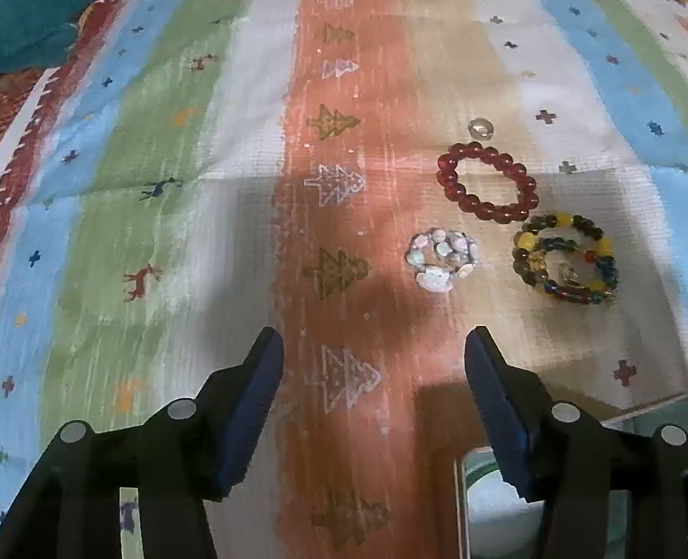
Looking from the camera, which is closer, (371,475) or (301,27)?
(371,475)

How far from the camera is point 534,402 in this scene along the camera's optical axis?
0.082m

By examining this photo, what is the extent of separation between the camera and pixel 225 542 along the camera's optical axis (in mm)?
182

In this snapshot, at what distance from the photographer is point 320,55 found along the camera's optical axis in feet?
1.092

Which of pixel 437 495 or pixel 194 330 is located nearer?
pixel 437 495

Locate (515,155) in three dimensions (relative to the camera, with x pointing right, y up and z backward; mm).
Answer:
(137, 97, -280)

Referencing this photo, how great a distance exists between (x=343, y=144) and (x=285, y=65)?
0.398 ft

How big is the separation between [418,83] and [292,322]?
237 mm

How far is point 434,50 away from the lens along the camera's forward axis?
332 millimetres

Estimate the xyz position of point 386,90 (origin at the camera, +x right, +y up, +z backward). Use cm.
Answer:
(3.5, 16.4, -31.1)

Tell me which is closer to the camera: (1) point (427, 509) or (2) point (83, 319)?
(1) point (427, 509)

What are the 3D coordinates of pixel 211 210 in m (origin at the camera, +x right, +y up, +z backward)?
(-0.097, 0.048, -0.270)

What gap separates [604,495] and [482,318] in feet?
0.617

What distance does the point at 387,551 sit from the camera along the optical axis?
0.587ft

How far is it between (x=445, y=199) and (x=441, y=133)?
6.5 cm

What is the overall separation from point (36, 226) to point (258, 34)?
0.986ft

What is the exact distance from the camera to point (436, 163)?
0.279 meters

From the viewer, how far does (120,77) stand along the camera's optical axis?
35.1 cm

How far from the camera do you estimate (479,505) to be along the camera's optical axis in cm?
18.9

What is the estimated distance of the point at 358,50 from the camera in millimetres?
334

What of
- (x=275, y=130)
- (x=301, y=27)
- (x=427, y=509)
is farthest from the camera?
(x=301, y=27)

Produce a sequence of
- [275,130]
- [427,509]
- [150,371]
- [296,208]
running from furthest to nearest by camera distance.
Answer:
[275,130] > [296,208] > [150,371] > [427,509]

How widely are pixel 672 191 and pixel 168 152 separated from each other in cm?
45.1
